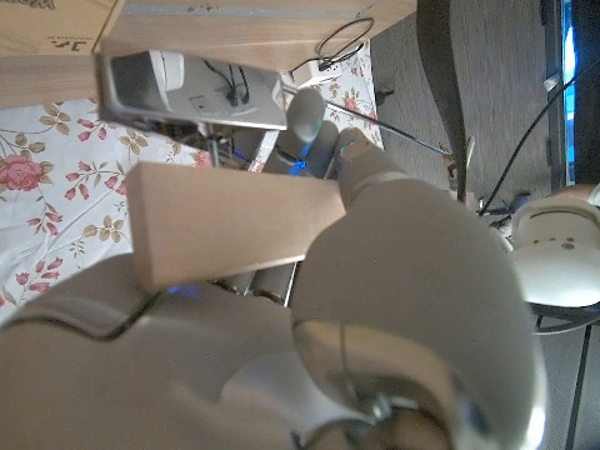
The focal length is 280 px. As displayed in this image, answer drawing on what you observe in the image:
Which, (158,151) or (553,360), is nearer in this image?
(158,151)

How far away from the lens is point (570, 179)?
150.7 centimetres

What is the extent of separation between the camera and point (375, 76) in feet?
6.589

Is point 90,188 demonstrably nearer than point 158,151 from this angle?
Yes

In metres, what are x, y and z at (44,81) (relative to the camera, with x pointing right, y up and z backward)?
(-0.376, 0.194, -0.381)

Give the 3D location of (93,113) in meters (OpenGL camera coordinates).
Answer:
(-0.390, 0.195, -0.495)

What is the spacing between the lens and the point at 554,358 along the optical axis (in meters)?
1.495

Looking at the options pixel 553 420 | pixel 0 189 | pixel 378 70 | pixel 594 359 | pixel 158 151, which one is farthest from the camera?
pixel 378 70

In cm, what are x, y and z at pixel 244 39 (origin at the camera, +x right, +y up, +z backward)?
(-10.3, 31.0, -50.6)

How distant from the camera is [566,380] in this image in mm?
1397

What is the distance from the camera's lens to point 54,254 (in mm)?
456

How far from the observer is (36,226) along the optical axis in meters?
0.440

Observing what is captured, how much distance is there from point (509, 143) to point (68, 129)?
197.4cm

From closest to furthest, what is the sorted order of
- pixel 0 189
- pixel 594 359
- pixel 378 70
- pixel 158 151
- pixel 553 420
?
pixel 0 189 < pixel 158 151 < pixel 553 420 < pixel 594 359 < pixel 378 70

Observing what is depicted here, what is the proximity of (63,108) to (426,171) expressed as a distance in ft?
6.484

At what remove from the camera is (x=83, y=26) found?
0.199m

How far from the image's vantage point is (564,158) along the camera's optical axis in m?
1.487

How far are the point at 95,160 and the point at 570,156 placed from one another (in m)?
1.950

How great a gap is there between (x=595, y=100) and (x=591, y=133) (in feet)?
0.427

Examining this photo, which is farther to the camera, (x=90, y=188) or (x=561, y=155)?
(x=561, y=155)

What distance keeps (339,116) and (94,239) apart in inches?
31.01

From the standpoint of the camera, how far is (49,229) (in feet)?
1.481

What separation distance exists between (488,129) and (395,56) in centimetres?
69.8
